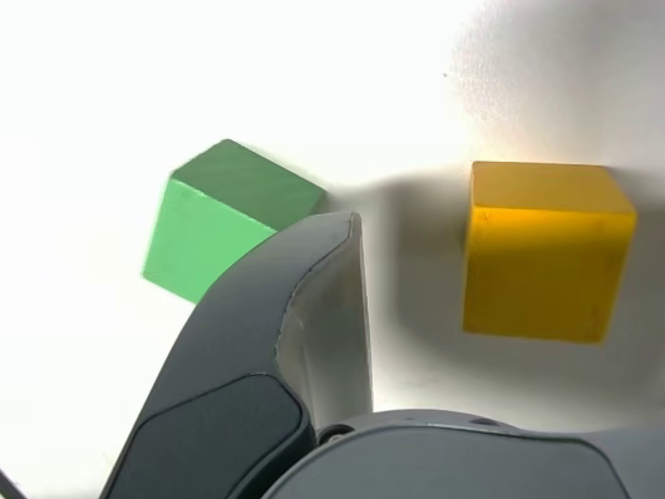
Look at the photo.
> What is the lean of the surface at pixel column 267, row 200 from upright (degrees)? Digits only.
3
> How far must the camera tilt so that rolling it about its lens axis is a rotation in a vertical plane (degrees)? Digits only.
59
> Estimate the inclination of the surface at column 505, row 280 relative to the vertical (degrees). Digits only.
87
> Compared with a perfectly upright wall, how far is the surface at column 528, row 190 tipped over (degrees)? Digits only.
0
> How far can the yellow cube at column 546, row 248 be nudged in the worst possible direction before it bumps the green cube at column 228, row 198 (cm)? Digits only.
5.0
